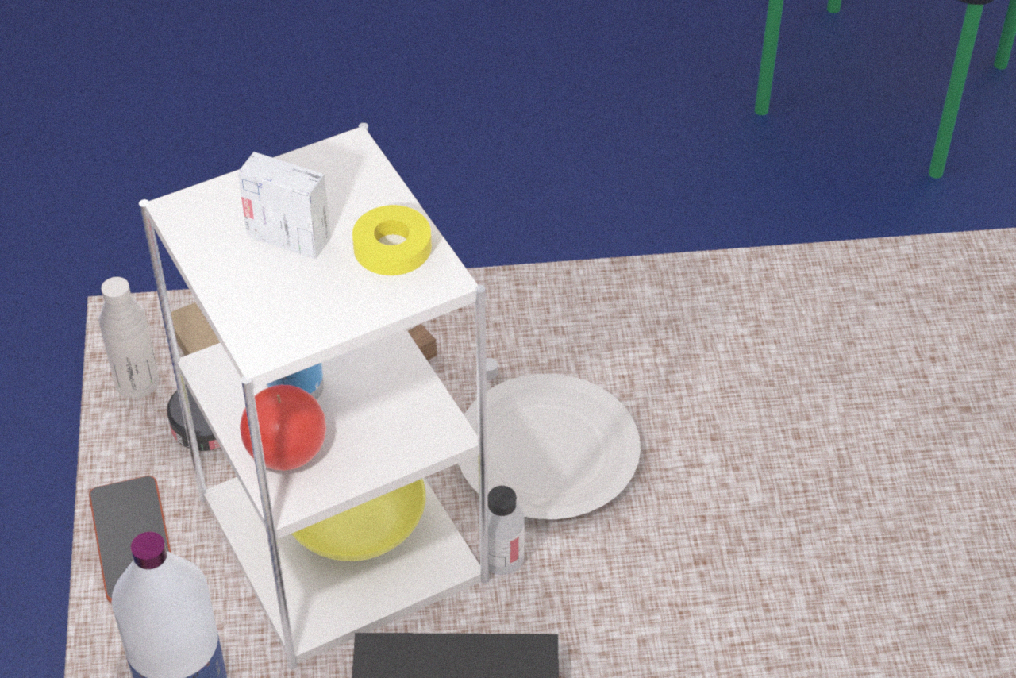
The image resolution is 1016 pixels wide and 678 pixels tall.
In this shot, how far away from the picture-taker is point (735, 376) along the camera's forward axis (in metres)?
2.19

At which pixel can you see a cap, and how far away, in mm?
(491, 368), 2178 mm

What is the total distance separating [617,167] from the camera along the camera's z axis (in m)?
3.74

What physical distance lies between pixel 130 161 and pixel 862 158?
1.47m

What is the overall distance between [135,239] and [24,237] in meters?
0.21

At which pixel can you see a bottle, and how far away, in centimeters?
(166, 615), 167.9 centimeters

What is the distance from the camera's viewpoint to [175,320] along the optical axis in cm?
221.7

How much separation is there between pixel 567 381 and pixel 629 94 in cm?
181.5

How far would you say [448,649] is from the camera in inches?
74.93

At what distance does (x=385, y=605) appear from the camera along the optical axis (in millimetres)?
1964

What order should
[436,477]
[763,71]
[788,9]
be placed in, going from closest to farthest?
1. [436,477]
2. [763,71]
3. [788,9]

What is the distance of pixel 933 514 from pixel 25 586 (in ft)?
5.36

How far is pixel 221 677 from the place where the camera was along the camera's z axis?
180.1cm

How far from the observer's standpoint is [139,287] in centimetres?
352.0

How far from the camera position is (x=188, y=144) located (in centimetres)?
378.3

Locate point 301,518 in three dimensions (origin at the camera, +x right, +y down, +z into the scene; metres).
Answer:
(-0.195, 0.170, 1.765)

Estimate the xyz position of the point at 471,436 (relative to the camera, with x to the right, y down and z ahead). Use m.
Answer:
(-0.035, 0.095, 1.831)

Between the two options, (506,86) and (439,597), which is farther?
(506,86)

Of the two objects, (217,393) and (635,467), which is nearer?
(217,393)
